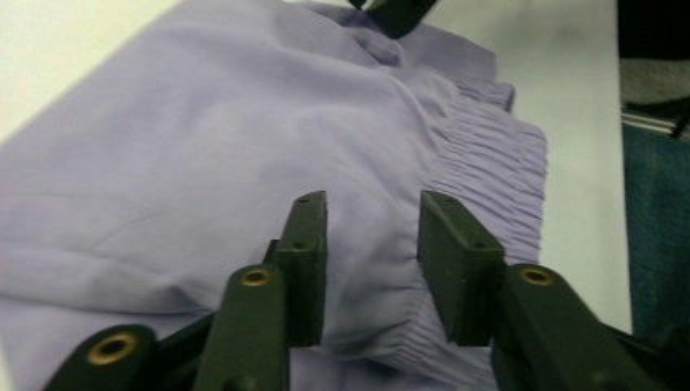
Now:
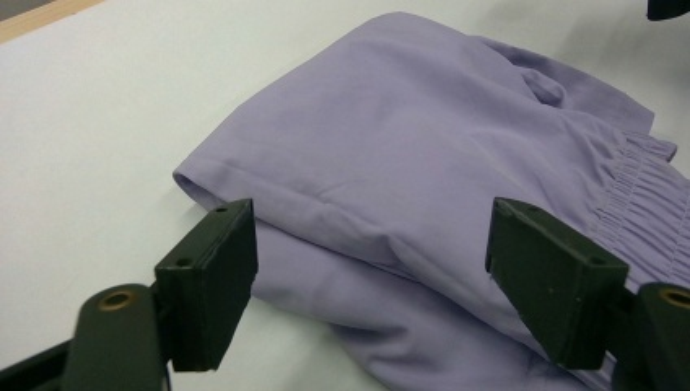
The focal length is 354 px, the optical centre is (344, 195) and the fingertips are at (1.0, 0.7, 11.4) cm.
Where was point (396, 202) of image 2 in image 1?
[194, 234]
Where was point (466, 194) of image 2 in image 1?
[282, 200]
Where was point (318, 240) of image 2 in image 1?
[103, 307]
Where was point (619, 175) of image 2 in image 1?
[453, 135]
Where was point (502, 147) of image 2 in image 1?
[329, 129]
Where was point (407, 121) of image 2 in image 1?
[220, 120]
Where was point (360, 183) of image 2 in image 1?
[150, 219]
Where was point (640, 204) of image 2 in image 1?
[475, 164]
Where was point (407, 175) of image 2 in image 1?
[213, 192]
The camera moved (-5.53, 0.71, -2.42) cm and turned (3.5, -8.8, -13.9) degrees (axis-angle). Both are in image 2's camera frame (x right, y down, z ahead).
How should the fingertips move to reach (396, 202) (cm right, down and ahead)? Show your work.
Match in image 1: (194, 234)
Lens distortion: small
Corrected for the turn = (194, 234) rotated by (-3.5, 8.8, 13.9) degrees = (246, 224)
Parallax in x = 246 - 396 = -150 px
Pixels from centre = 246 - 344 = -98 px
Depth = (focal length * move right - pixels from centre * move ahead) / parallax = (354 * (-5.53) - (-98) * (-2.42)) / (-150) = (-1957.62 - 237.16) / (-150) = -2194.78 / (-150) = 14.6 cm
Right of the camera = (x - centre x) * depth / focal length = (396 - 344) * 14.6 / 354 = 2.1 cm
Down from the camera = (y - centre y) * depth / focal length = (202 - 195) * 14.6 / 354 = 0.3 cm
Offset = (right, down, depth) - fingertips = (2.1, 0.3, 14.6) - (1.0, 0.7, 11.4) = (1.1, -0.4, 3.2) cm
Between the fingers? no
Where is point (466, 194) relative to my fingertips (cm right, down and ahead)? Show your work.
Match in image 1: (282, 200)
Lens distortion: small
Corrected for the turn = (282, 200) rotated by (-3.5, 8.8, 13.9) degrees = (334, 213)
Parallax in x = 334 - 466 = -132 px
Pixels from centre = 334 - 344 = -10 px
Depth = (focal length * move right - pixels from centre * move ahead) / parallax = (354 * (-5.53) - (-10) * (-2.42)) / (-132) = (-1957.62 - 24.2) / (-132) = -1981.82 / (-132) = 15.0 cm
Right of the camera = (x - centre x) * depth / focal length = (466 - 344) * 15.0 / 354 = 5.2 cm
Down from the camera = (y - centre y) * depth / focal length = (194 - 195) * 15.0 / 354 = 0.0 cm
Offset = (right, down, depth) - fingertips = (5.2, 0.0, 15.0) - (1.0, 0.7, 11.4) = (4.2, -0.7, 3.6) cm
Between the fingers? no
